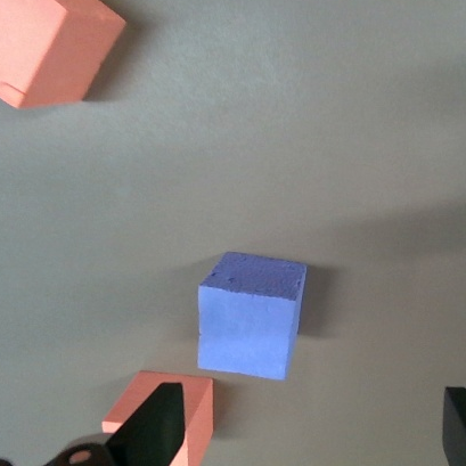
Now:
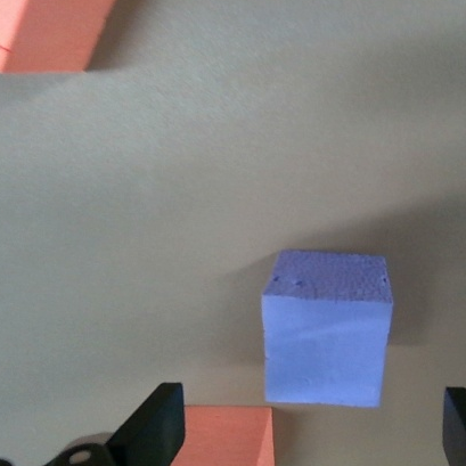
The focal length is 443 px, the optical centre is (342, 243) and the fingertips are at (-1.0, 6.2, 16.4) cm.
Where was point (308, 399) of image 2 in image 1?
[230, 369]
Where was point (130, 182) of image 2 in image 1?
[110, 189]
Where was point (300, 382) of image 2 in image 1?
[225, 356]
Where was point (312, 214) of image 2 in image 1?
[252, 226]
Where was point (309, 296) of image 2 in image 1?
[233, 290]
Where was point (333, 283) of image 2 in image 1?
[256, 281]
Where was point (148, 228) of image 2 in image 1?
[122, 225]
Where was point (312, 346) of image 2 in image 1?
[235, 329]
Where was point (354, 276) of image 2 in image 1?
[276, 277]
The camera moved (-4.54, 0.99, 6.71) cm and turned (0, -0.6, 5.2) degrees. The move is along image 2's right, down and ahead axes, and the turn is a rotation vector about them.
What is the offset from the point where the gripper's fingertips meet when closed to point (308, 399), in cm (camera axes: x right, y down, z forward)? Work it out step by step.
Match in image 1: (230, 369)
Lens distortion: small
Corrected for the turn = (230, 369) rotated by (0, 0.6, -5.2) degrees = (247, 378)
Disparity in x = 247 - 308 = -61 px
Pixels from centre = 247 - 342 = -95 px
Depth = (focal length × move right - pixels from centre × move ahead) / disparity = (443 × (-4.54) - (-95) × 6.71) / (-61) = (-2011.22 - (-637.45)) / (-61) = -1373.77 / (-61) = 22.5 cm
Right of the camera = (x - centre x) × depth / focal length = (308 - 342) × 22.5 / 443 = -1.7 cm
Down from the camera = (y - centre y) × depth / focal length = (399 - 243) × 22.5 / 443 = 7.9 cm
Offset = (right, down, depth) - fingertips = (-1.7, 7.9, 22.5) - (-1.0, 6.2, 16.4) = (-0.7, 1.7, 6.1) cm
Between the fingers? no
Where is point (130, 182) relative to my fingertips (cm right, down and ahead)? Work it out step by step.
Match in image 1: (110, 189)
Lens distortion: small
Corrected for the turn = (110, 189) rotated by (0, 0.6, -5.2) degrees = (112, 210)
Disparity in y = 210 - 182 = 28 px
Pixels from centre = 210 - 243 = -33 px
Depth = (focal length × move down - pixels from centre × move ahead) / disparity = (443 × 0.99 - (-33) × 6.71) / 28 = (438.57 - (-221.43)) / 28 = 660 / 28 = 23.6 cm
Right of the camera = (x - centre x) × depth / focal length = (130 - 342) × 23.6 / 443 = -11.3 cm
Down from the camera = (y - centre y) × depth / focal length = (182 - 243) × 23.6 / 443 = -3.2 cm
Offset = (right, down, depth) - fingertips = (-11.3, -3.2, 23.6) - (-1.0, 6.2, 16.4) = (-10.3, -9.4, 7.2) cm
Between the fingers? no
